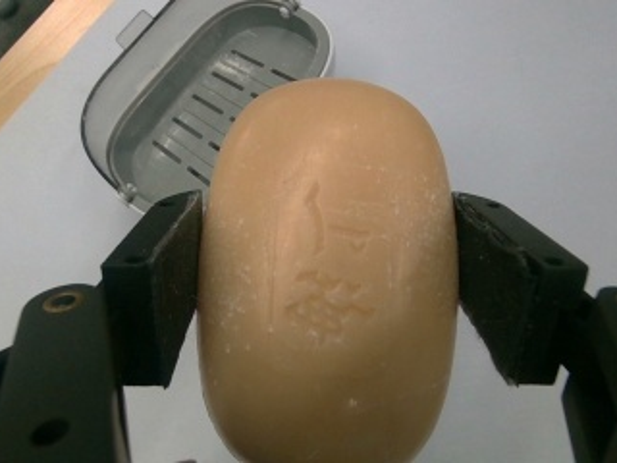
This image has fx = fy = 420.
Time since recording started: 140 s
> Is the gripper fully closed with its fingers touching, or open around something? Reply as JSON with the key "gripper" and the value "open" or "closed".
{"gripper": "open"}
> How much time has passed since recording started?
140 s
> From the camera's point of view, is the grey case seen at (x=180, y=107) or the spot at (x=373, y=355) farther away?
the grey case seen at (x=180, y=107)
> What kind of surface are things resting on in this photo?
A plain, pale surface
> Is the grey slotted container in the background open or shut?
The grey slotted container is open.
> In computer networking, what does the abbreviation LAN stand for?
Local area network
